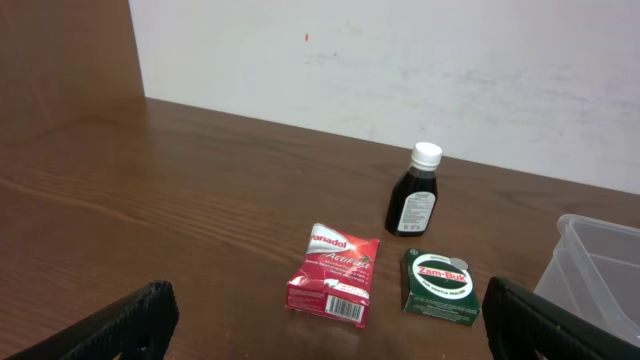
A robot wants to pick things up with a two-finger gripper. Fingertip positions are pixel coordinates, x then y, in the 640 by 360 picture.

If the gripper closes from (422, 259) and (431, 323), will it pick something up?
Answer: Yes

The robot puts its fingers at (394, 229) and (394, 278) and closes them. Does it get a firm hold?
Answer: No

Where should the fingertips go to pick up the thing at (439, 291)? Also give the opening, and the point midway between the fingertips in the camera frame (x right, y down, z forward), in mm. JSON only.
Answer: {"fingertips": [[389, 278], [474, 300]], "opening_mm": 82, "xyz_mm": [105, 105, 314]}

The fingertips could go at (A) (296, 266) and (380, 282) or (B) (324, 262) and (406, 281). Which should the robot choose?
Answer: A

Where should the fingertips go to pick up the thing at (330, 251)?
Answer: [[294, 268], [380, 291]]

